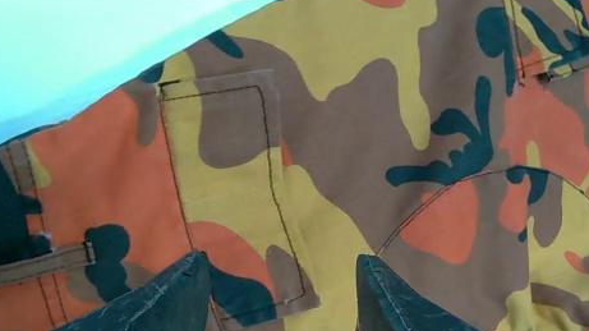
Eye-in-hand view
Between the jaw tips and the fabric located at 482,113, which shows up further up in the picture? The fabric located at 482,113
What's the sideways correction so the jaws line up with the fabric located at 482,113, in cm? Right by 12.4 cm
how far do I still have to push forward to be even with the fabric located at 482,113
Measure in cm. 17.4 cm
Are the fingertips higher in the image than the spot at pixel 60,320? Yes
